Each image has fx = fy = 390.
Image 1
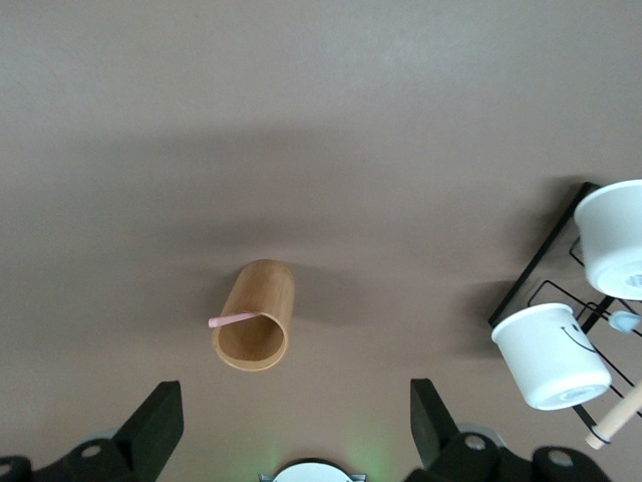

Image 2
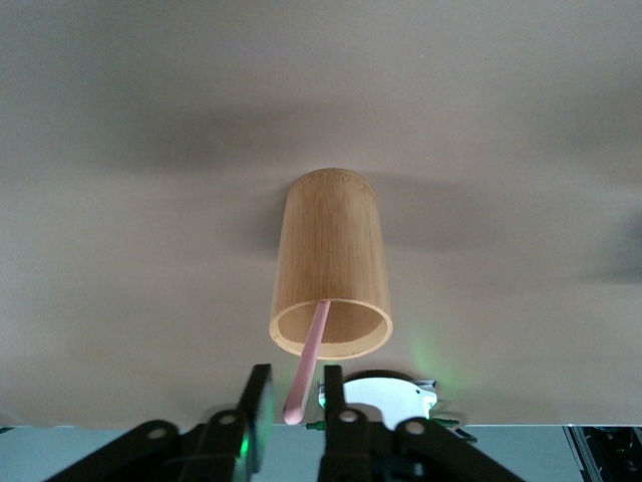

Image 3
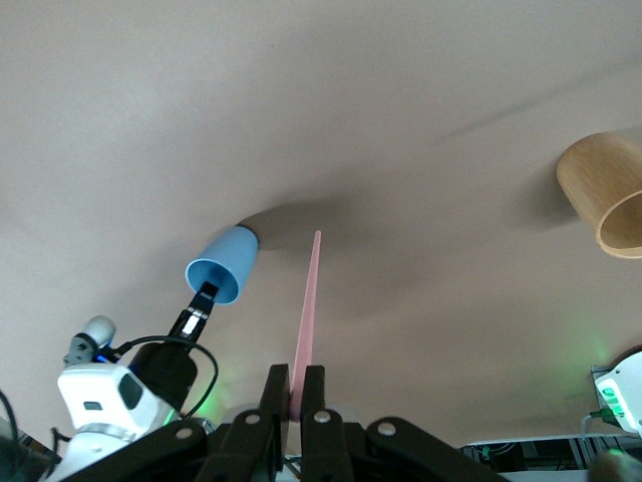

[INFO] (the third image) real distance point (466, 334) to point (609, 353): 22.3 centimetres
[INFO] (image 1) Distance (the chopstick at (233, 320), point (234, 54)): 28.9 centimetres
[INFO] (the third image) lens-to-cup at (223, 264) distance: 47.7 centimetres
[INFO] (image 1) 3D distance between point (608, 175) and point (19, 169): 72.7 centimetres
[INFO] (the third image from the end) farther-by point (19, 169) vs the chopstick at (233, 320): 7.3 centimetres
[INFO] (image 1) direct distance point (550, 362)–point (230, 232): 39.7 centimetres
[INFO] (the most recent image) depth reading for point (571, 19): 37.8 centimetres
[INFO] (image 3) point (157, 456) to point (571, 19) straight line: 48.5 centimetres
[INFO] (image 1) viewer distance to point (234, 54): 42.7 centimetres
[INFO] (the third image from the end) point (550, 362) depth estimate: 39.7 centimetres
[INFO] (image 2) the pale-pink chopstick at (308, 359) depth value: 18.4 centimetres
